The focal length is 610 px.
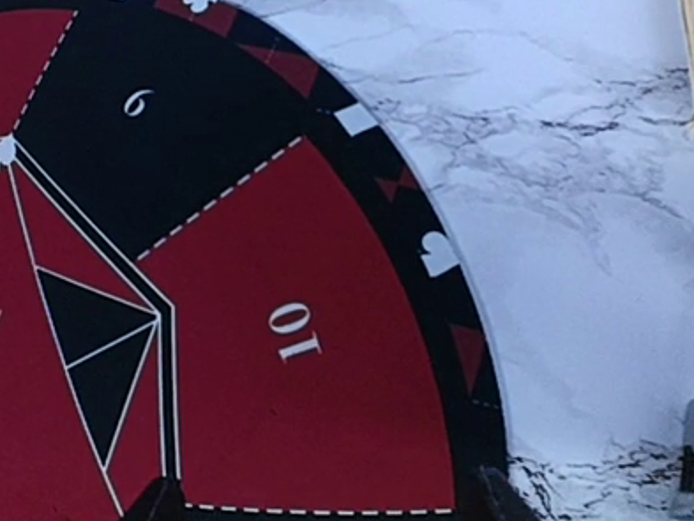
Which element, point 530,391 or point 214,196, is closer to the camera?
point 530,391

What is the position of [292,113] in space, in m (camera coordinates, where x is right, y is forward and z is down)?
(-0.020, 0.222, -0.055)

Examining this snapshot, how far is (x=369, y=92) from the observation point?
22.3 centimetres

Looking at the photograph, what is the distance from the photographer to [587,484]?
17.9 centimetres

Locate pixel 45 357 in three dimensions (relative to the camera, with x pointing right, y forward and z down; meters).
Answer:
(-0.112, 0.208, 0.038)

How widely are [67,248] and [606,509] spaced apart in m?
0.21

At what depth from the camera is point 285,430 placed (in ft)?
0.63

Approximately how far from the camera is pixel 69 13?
252 millimetres

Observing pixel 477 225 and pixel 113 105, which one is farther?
pixel 113 105

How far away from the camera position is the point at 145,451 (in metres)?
0.20

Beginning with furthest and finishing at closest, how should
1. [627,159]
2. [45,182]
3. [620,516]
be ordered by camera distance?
[45,182] → [627,159] → [620,516]

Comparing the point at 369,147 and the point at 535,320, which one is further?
the point at 369,147

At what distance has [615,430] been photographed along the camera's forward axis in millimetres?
182

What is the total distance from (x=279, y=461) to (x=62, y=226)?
12.2cm

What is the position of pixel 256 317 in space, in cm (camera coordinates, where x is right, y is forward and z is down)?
(-3.0, 20.3, 1.9)

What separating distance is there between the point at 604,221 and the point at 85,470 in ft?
0.66

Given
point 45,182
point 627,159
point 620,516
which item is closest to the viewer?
point 620,516

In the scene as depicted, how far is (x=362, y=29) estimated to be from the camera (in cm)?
23.1

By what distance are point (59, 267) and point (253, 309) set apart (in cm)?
8.1

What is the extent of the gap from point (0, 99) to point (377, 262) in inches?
7.42

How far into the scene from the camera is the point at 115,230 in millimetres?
218

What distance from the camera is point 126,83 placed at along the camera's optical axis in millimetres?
235

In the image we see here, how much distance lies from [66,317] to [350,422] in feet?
0.36
